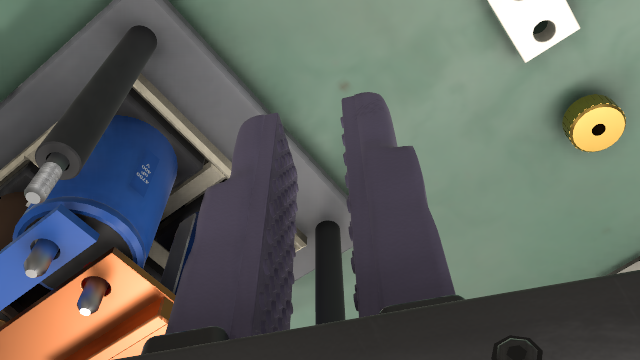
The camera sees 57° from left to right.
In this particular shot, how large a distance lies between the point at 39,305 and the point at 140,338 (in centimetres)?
4.3

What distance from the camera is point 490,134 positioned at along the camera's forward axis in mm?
312

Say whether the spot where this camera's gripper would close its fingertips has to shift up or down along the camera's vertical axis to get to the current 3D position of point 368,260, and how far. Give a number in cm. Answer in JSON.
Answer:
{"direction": "down", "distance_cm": 2.4}

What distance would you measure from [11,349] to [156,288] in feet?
0.244

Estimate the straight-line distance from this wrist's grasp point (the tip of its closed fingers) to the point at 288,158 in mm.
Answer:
12

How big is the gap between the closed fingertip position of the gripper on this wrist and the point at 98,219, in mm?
109

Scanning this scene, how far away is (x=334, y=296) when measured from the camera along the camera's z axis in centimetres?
27.9

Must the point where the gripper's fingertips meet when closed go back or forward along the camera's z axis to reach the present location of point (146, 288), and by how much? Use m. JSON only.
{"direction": "forward", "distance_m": 0.077}

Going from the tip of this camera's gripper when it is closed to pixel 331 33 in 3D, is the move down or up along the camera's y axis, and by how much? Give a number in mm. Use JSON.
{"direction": "up", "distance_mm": 59}

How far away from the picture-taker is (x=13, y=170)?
0.975 ft

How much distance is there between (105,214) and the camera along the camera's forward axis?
0.220 meters

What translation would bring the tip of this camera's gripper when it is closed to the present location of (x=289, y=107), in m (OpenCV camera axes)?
(-0.015, -0.026, 0.150)

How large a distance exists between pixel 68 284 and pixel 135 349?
42 millimetres

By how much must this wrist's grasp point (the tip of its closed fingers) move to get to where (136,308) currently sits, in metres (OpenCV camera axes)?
(-0.073, 0.062, 0.083)

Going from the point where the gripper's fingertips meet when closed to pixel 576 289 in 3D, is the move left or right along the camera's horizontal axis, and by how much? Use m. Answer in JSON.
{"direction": "right", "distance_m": 0.028}

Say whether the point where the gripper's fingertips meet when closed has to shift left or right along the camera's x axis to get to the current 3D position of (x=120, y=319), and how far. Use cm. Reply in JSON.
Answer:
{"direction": "left", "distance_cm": 8.0}

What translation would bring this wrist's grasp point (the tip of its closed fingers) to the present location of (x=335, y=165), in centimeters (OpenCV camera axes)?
(0.9, 0.3, 16.9)

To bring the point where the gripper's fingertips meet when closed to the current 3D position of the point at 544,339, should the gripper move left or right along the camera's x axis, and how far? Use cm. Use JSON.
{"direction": "right", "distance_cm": 2.3}

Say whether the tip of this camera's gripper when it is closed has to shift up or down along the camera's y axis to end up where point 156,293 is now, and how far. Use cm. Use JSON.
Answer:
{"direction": "down", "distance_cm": 5.5}

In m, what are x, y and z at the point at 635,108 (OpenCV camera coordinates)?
(0.162, -0.037, 0.304)
